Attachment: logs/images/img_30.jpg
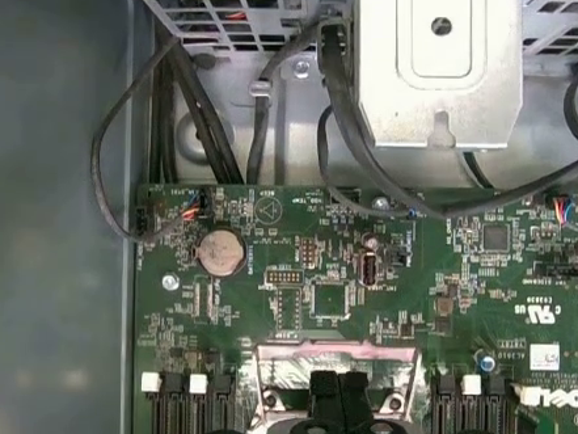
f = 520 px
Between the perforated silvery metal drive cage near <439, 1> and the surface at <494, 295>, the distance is 0.137 m.
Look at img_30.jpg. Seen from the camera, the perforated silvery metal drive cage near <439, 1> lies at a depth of 0.149 m.
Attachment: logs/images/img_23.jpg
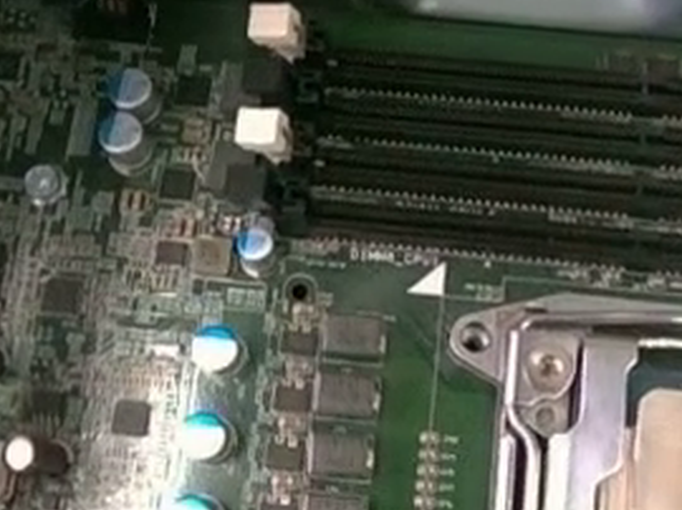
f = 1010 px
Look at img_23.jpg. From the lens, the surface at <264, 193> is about 0.168 m away.
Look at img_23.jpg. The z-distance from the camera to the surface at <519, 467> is 0.167 m.
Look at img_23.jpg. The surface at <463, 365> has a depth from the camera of 0.176 m.
